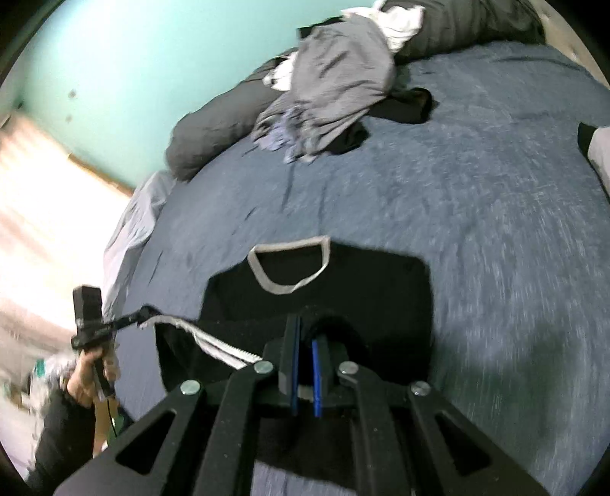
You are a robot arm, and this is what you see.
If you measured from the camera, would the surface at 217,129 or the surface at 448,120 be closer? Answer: The surface at 448,120.
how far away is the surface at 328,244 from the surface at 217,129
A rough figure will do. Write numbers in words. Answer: Seventy-nine centimetres.
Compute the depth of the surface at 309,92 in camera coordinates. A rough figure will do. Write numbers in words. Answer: Fifty-four centimetres.
